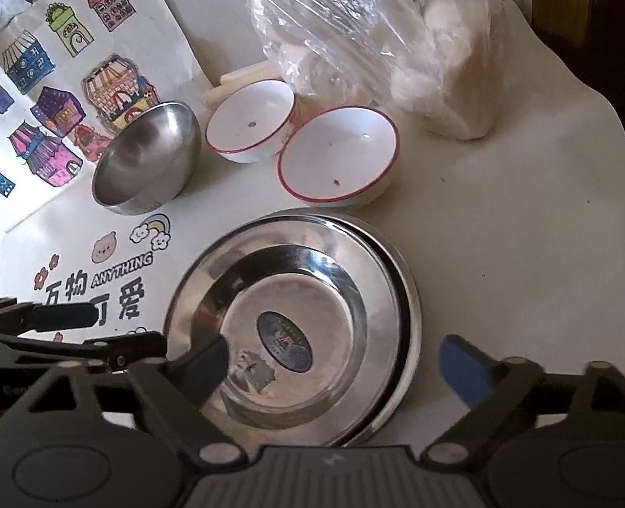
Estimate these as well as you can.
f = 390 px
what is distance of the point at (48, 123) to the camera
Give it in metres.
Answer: 0.360 metres
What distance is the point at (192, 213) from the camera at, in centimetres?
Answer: 33.8 centimetres
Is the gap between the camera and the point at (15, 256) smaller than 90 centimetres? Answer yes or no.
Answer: Yes
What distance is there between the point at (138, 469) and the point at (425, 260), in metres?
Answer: 0.220 metres
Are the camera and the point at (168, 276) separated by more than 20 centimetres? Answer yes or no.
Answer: Yes
